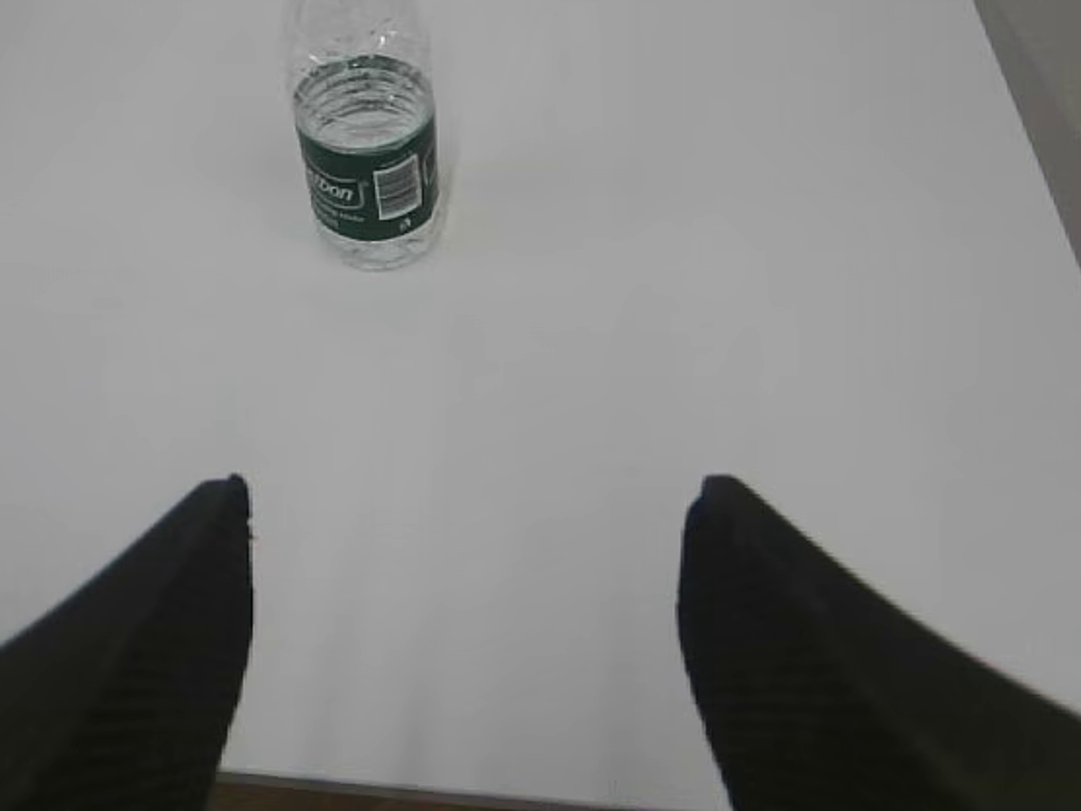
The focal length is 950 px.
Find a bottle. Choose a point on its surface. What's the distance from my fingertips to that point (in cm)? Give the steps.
Where the fingertips would meet: at (460, 509), depth ≈ 12.1 cm
Bottle: at (354, 34), depth ≈ 35.6 cm
Ahead = object depth - fingertip depth = 35.6 - 12.1 = 23.5 cm
Right of the fingertips ≈ -4.1 cm
Down from the fingertips ≈ -12.8 cm
Total distance = √(ahead² + right² + down²) = √(23.5² + (-4.1)² + (-12.8)²) = 27.1 cm
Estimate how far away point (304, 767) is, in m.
0.308
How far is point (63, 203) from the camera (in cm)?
46.7
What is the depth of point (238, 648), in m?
0.112
